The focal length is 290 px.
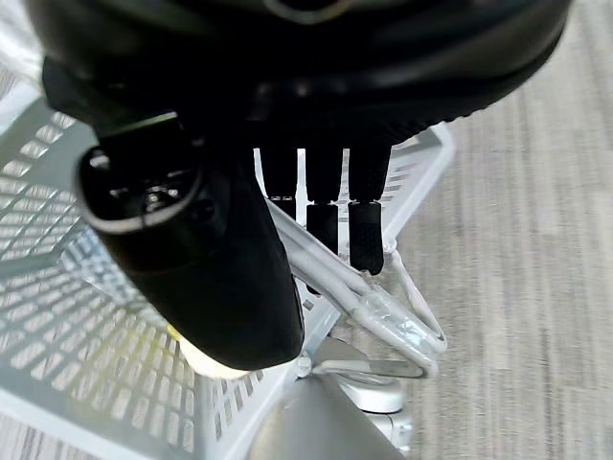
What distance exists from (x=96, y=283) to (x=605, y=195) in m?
0.969

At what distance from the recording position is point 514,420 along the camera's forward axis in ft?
1.709

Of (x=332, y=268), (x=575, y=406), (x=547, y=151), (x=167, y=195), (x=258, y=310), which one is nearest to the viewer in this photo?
(x=167, y=195)

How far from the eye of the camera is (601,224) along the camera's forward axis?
623 millimetres

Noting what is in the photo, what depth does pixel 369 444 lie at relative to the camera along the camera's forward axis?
0.129m

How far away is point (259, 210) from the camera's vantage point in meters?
0.065

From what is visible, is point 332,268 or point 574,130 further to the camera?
point 574,130

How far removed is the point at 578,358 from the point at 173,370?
0.707 m

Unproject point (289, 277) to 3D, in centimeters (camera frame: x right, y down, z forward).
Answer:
(-0.4, 1.1, 8.2)

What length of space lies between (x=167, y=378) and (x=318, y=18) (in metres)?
0.310

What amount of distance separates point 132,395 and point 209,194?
0.862 ft

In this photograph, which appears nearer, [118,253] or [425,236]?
[118,253]

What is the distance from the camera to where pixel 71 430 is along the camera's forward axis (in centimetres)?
19.2

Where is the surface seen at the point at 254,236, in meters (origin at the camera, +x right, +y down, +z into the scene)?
(-0.011, 0.000, 0.063)

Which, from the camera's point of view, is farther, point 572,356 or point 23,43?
point 572,356

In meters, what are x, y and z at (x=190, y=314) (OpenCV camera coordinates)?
(-0.027, 0.018, 0.068)

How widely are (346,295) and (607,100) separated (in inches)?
40.28

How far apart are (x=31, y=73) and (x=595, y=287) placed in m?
0.851

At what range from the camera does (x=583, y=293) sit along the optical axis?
1.915 feet

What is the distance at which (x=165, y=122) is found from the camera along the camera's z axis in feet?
0.172

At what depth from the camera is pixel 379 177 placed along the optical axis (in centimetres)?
13.1

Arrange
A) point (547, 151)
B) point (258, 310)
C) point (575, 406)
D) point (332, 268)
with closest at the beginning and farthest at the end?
point (258, 310) → point (332, 268) → point (575, 406) → point (547, 151)

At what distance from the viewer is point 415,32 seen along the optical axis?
0.137 ft
